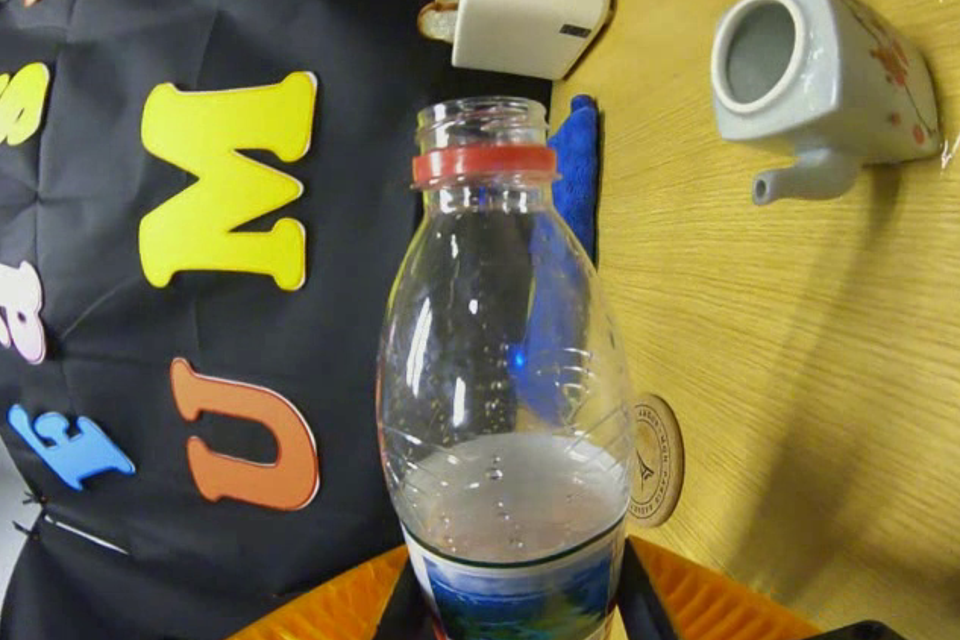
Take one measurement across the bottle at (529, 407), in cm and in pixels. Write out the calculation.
True size ≈ 5.3 cm
Edge pixels: (377, 422), (628, 399)
Apparent size = √((628 − 377)² + (422 − 399)²) = 252 px
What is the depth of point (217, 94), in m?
0.497
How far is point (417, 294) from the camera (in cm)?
9.1
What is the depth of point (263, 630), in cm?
8.0
